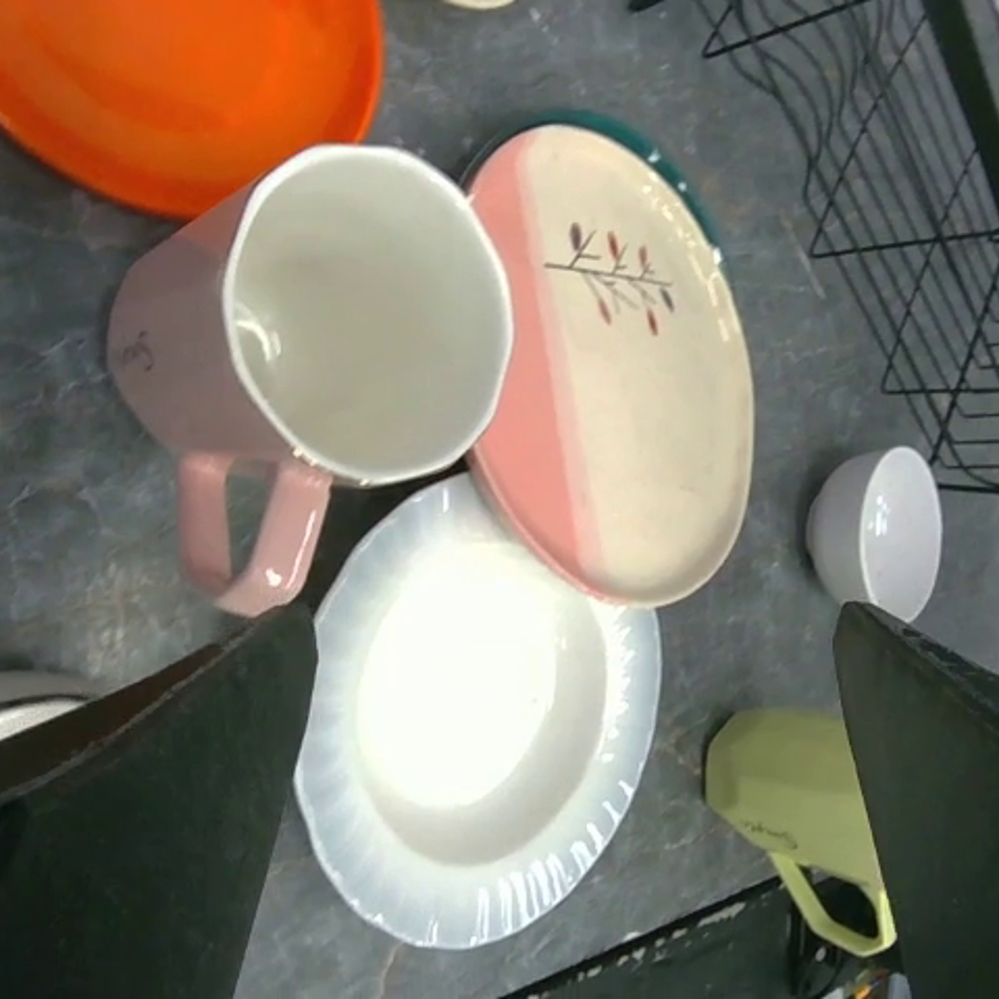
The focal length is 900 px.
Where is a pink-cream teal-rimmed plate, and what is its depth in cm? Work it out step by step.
Location: (617, 446)
Opposite edges: (611, 140), (611, 600)
Apparent size = 600 − 140 = 460 px
Actual size ≈ 20.5 cm
Distance = focal length × actual size ÷ apparent size = 900 × 20.5 ÷ 460 = 40.1 cm
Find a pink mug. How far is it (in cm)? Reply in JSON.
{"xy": [309, 338], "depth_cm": 29.4}
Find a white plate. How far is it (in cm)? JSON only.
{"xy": [481, 723], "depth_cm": 37.5}
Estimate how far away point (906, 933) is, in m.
0.12
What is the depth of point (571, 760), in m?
0.39
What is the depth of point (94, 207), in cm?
27.5
